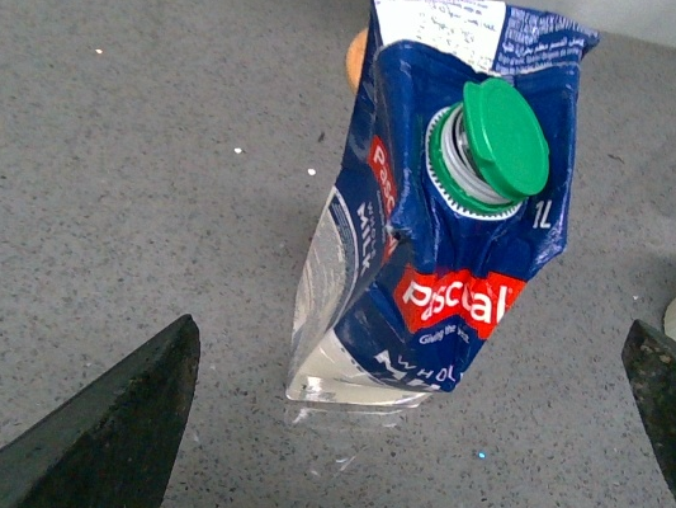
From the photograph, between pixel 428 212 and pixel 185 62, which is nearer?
pixel 428 212

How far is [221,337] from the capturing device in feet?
0.931

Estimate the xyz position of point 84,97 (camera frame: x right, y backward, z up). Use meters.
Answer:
(-0.176, -0.355, 0.109)

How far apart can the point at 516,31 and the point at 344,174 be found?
0.087 m

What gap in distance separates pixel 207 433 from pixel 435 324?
0.166m

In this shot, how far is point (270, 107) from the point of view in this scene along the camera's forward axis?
1.248ft

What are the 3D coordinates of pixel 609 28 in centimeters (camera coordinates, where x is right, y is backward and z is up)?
(29.3, -52.5, 24.3)

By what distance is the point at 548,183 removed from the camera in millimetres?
128

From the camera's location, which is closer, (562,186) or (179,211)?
(562,186)

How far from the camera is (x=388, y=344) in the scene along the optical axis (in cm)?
15.3

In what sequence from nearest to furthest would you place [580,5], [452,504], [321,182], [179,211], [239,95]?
[452,504], [179,211], [321,182], [239,95], [580,5]

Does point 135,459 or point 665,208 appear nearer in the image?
point 135,459

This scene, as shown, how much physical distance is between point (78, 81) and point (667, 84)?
54.0 centimetres

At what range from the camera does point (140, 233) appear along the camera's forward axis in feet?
1.010

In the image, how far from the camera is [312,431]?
0.267 metres

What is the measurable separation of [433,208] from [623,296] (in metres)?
0.287

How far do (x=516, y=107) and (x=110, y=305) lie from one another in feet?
0.791

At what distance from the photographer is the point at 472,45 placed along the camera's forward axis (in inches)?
5.19

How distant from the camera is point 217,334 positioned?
28.4cm

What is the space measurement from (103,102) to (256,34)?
139mm

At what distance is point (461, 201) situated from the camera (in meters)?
0.125

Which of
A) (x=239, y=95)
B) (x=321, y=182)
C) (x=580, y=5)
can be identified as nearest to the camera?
(x=321, y=182)

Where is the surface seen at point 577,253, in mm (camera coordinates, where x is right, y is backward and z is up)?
(174, -360, 0)
